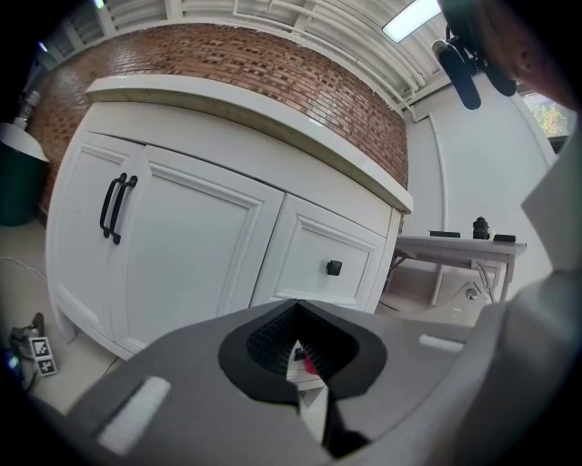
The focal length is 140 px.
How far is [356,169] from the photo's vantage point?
25.4cm

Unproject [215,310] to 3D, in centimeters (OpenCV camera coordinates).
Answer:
(-13.9, 14.3, 21.0)

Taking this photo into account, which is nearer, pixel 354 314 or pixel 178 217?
pixel 354 314

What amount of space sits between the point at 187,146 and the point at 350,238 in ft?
1.211

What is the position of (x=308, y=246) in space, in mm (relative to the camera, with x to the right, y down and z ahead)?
(32, 27, 261)

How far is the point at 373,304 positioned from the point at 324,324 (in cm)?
35.9

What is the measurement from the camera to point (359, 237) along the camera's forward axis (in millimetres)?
297

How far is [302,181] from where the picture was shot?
251 millimetres

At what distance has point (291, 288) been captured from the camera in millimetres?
255

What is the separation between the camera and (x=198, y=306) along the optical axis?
0.659 feet

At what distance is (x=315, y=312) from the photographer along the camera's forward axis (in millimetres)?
83

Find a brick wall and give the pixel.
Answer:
(236, 64)

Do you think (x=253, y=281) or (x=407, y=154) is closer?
(x=253, y=281)

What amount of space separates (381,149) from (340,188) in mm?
1136

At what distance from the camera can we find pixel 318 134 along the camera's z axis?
215 mm

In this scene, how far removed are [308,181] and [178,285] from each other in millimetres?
304

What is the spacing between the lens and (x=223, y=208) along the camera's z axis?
212 mm

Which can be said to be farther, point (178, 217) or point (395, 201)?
point (395, 201)
